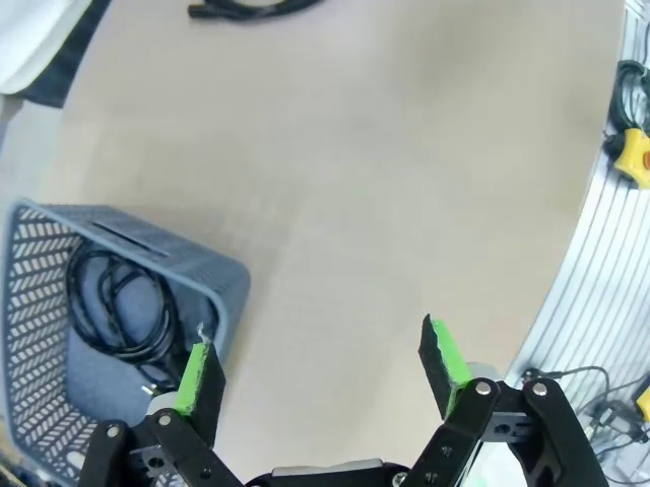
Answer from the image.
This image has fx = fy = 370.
Check which of point x=560, y=421 and point x=139, y=273 is farther from the camera. Answer: Point x=139, y=273.
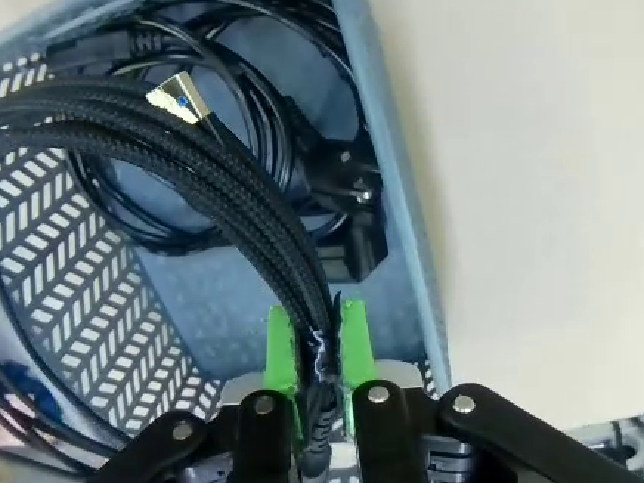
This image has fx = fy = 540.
Check which of point x=531, y=297 and point x=273, y=452 is farther from the camera. Answer: Point x=531, y=297.
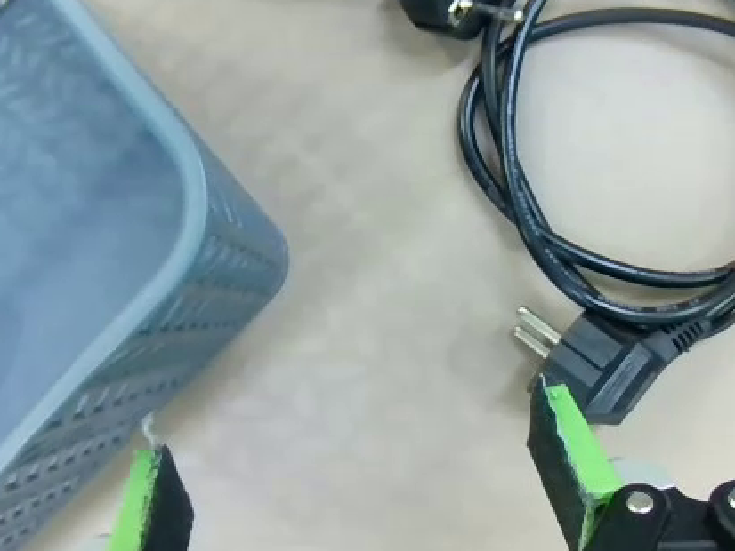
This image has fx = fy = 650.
Check which of point x=529, y=386 and the grey basket located at x=201, y=201 is farther from the camera. Answer: Point x=529, y=386.
